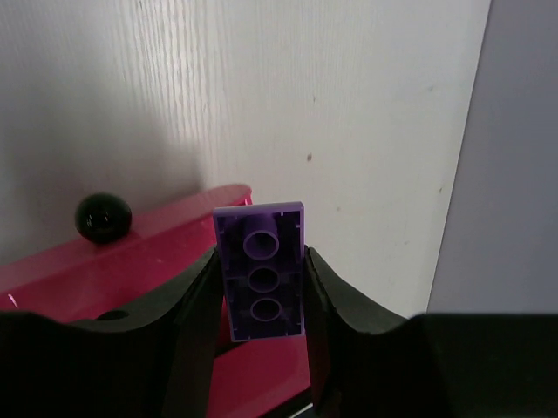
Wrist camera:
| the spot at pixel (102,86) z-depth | 0.244 m |
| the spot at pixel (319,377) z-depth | 0.085 m |
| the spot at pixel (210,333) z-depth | 0.110 m |
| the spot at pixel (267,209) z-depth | 0.126 m |
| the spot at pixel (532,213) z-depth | 0.364 m |
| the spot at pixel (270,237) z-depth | 0.133 m |
